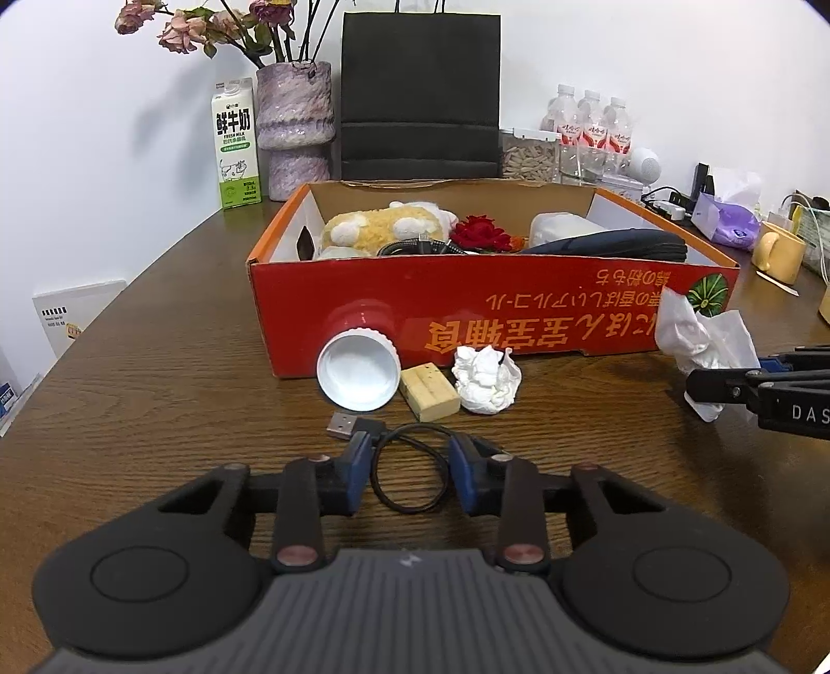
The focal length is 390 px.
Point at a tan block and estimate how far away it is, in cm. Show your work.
Position in the image: (430, 392)
Endpoints: (413, 367), (444, 418)
Apparent size = √((444 - 413)² + (418 - 367)²) = 60 px
Real size ≈ 3.2 cm
Depth = focal length × real size / apparent size = 390 × 3.2 / 60 = 20.8 cm
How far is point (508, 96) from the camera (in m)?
0.612
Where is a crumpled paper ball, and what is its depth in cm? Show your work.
Position in the image: (485, 381)
Endpoints: (486, 346), (486, 415)
Apparent size = 415 - 346 = 69 px
Real size ≈ 3.6 cm
Depth = focal length × real size / apparent size = 390 × 3.6 / 69 = 20.3 cm
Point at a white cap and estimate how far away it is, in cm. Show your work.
Position in the image: (358, 370)
Endpoints: (342, 331), (375, 409)
Apparent size = √((375 - 342)² + (409 - 331)²) = 85 px
Real size ≈ 4.3 cm
Depth = focal length × real size / apparent size = 390 × 4.3 / 85 = 19.7 cm
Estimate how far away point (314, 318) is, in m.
0.190
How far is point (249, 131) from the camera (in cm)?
53.9
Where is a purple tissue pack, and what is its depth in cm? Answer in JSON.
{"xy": [727, 223], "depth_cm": 50.8}
